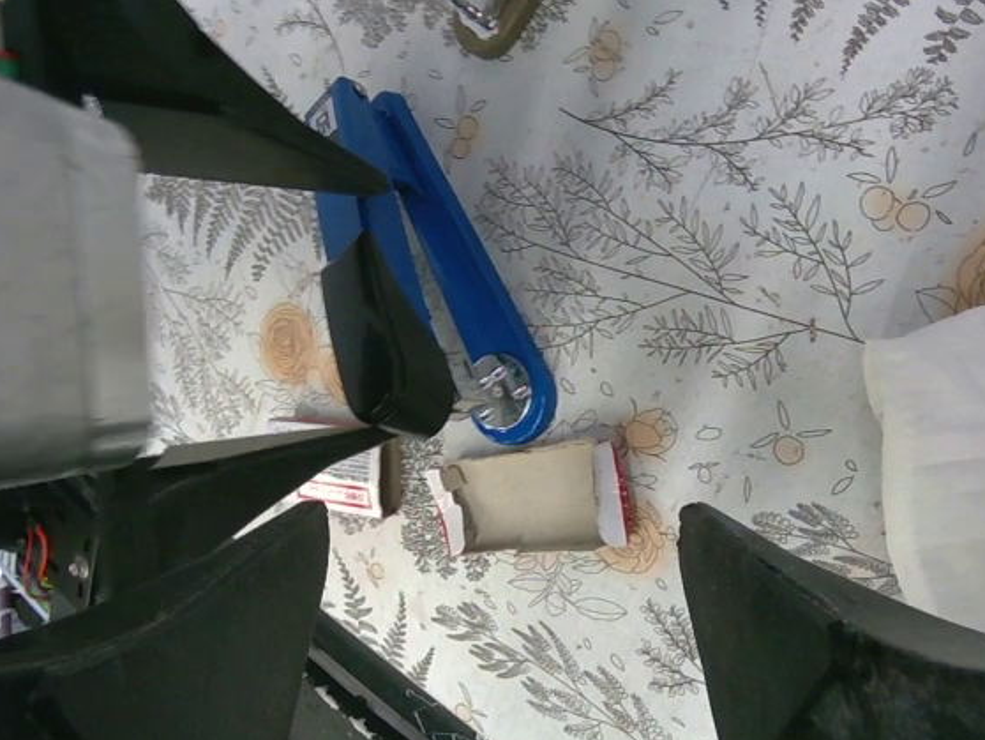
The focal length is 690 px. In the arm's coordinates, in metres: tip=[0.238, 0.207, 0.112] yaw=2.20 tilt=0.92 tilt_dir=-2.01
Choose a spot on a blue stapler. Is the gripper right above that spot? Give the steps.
Blue stapler: at (512, 400)
Where the gripper would land: (670, 457)
Offset right in the image ≈ -0.057 m
Offset up in the image ≈ 0.018 m
Image right, in the arm's axes = (cos(yaw), sin(yaw)) = (cos(2.20), sin(2.20)) = (-0.589, 0.808)
Image up, in the arm's axes = (-sin(yaw), cos(yaw)) = (-0.808, -0.589)
Move = offset right × image right + offset up × image up = -0.057 × (-0.589, 0.808) + 0.018 × (-0.808, -0.589) = (0.019, -0.057) m
Goal = tip + move = (0.238, 0.207) + (0.019, -0.057) = (0.257, 0.150) m
Length of the move = √(0.019² + (-0.057)²) = 0.060 m
Lined up (within 0.02 m)? 0.060 ≥ 0.02, so no
